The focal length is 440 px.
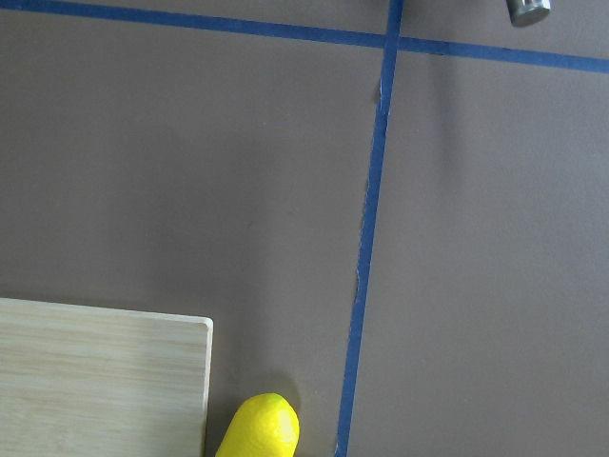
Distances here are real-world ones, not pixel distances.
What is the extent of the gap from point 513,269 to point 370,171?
138 millimetres

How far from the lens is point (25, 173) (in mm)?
352

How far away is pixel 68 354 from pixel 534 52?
0.434m

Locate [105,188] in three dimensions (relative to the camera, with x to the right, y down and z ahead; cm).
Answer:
(-16.0, -3.0, 35.2)

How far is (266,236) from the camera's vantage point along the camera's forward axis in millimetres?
352

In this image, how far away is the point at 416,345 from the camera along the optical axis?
0.356m

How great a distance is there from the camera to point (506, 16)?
13.30 inches

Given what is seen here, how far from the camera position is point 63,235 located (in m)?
0.354

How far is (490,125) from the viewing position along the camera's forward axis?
34.3 centimetres

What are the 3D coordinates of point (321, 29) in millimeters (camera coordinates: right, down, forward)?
(12, -152, 340)

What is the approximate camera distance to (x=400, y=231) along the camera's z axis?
1.148ft

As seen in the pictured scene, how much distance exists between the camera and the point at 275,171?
0.348 metres

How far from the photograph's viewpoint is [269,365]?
1.176 ft

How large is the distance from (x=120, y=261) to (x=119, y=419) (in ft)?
0.413

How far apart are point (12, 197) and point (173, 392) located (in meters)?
0.203

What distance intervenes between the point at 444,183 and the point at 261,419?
22.6 centimetres

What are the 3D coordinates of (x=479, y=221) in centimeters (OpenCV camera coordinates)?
(13.7, -0.5, 34.8)

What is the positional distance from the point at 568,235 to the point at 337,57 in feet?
0.755
